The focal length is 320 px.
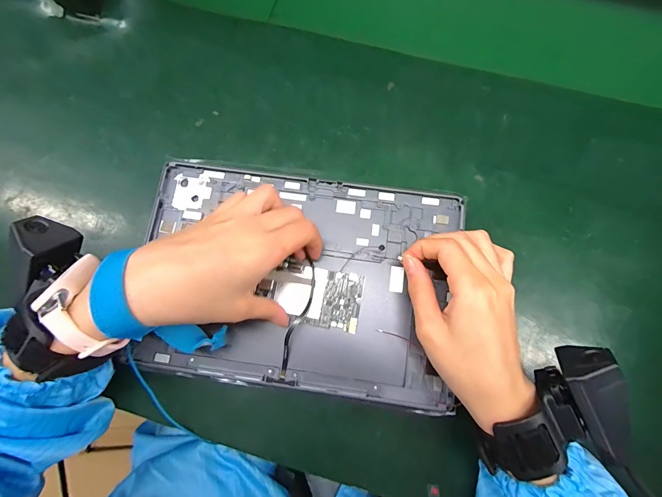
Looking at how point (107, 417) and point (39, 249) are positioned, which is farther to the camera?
point (107, 417)

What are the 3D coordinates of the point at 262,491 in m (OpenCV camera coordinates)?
(-0.072, 0.254, 0.340)

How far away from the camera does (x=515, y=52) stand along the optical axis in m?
0.483

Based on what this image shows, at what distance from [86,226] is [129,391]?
0.497ft

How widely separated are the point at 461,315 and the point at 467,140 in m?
0.192

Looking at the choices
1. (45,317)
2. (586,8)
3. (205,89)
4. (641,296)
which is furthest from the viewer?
(586,8)

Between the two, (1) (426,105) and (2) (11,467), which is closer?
(2) (11,467)

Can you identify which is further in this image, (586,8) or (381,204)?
(586,8)

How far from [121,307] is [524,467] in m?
0.248

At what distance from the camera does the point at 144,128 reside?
0.320 meters

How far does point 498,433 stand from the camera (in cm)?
19.8

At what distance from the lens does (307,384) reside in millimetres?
243

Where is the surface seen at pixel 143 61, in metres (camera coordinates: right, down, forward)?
(-0.194, -0.194, 0.337)

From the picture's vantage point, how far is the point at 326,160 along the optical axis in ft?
1.023

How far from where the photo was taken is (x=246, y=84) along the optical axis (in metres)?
0.333

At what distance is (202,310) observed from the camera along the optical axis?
0.191 metres

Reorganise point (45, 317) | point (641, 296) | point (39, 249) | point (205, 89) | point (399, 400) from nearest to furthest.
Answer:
1. point (45, 317)
2. point (39, 249)
3. point (399, 400)
4. point (641, 296)
5. point (205, 89)

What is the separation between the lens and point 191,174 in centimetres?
28.3

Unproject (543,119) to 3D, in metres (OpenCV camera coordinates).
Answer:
(0.201, -0.122, 0.308)

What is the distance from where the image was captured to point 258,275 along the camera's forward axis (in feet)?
0.667

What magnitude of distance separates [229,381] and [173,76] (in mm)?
303

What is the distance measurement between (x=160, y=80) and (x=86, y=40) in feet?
0.319

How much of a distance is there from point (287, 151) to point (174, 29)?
0.188 metres
